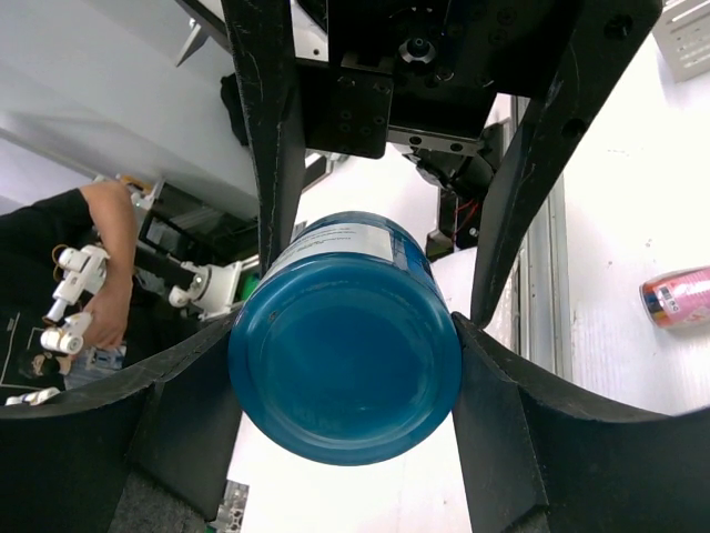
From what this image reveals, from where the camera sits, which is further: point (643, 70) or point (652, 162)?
point (643, 70)

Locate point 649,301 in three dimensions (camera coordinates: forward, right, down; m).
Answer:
(0.377, 0.249, 0.033)

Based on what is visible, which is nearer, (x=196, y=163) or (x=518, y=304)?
(x=518, y=304)

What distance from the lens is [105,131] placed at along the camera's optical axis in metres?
2.428

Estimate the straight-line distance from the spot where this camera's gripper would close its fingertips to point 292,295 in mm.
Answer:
43

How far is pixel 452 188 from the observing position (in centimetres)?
59.9

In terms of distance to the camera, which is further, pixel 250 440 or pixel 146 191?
pixel 146 191

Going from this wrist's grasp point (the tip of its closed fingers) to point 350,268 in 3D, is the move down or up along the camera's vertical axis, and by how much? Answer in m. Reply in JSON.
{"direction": "up", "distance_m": 0.018}

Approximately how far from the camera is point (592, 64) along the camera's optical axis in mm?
136

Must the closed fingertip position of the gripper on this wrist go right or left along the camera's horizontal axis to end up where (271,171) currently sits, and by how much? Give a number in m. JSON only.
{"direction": "left", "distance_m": 0.029}

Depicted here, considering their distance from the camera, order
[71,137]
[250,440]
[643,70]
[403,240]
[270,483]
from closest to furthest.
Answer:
[403,240], [643,70], [270,483], [250,440], [71,137]

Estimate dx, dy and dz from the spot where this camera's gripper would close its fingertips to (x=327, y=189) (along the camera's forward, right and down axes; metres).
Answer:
(0.818, -0.076, -0.183)

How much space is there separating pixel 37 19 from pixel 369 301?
287.3 cm

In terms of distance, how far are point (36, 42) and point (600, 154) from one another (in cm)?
269.6

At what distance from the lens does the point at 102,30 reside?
230.7cm

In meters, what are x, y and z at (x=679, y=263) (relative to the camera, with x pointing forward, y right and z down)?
(0.410, 0.300, 0.000)

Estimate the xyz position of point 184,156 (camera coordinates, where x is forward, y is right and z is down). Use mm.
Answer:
(2563, -1065, -635)

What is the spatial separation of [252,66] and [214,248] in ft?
8.222

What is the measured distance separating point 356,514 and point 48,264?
797mm

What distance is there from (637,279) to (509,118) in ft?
1.040

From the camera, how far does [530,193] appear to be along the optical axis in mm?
156

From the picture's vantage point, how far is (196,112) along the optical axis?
2609mm

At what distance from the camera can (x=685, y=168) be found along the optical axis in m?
0.440

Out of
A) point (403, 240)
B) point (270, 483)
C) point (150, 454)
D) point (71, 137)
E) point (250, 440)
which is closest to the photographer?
point (150, 454)

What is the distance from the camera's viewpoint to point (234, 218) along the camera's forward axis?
300.8cm

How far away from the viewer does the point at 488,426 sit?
0.094 meters

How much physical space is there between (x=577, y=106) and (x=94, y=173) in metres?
3.156
